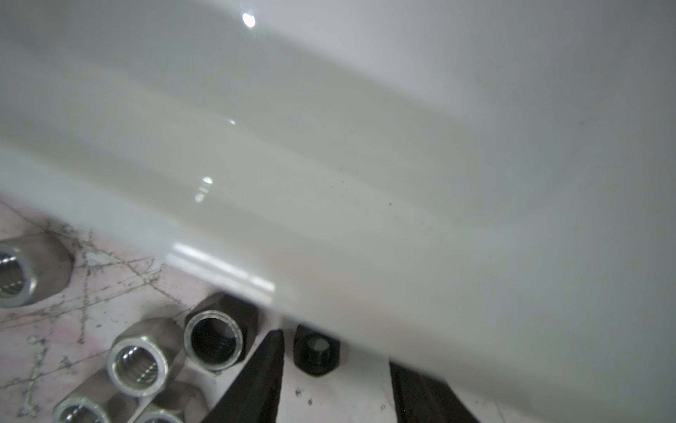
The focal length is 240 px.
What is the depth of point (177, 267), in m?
0.097
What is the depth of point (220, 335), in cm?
9.7
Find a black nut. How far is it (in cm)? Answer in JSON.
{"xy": [315, 347], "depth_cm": 9.7}
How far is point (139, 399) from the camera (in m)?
0.104
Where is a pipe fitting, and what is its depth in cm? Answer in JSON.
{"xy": [95, 403], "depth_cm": 9.1}
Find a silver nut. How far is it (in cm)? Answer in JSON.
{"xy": [142, 365], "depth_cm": 9.5}
